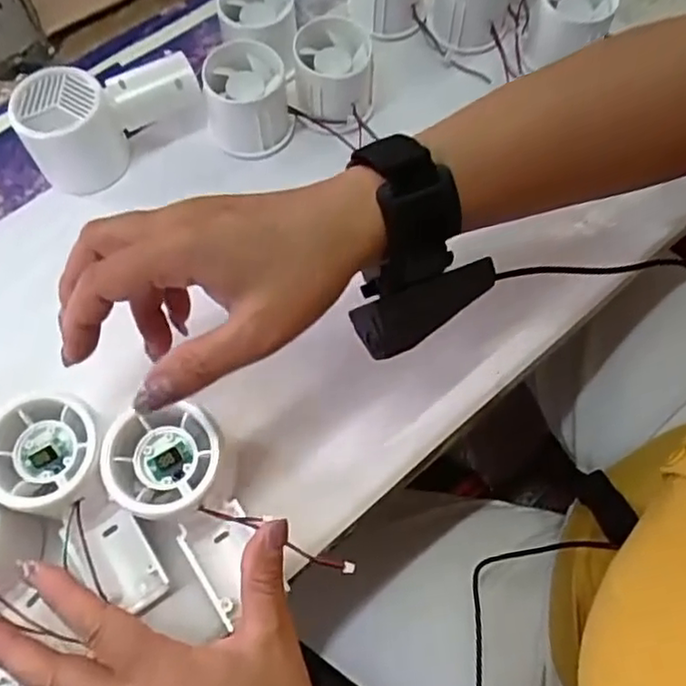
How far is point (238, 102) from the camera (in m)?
0.414
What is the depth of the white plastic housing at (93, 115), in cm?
42.8
